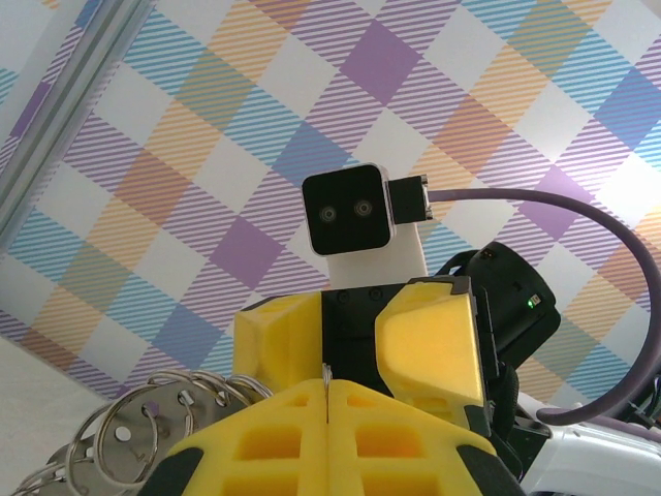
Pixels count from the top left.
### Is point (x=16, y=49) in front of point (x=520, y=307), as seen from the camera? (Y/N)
N

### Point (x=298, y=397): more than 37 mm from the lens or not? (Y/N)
Y

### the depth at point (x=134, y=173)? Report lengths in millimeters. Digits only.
618

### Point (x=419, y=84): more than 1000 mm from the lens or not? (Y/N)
N

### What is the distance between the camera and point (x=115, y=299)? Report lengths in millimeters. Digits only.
654

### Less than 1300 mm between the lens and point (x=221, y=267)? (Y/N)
Y

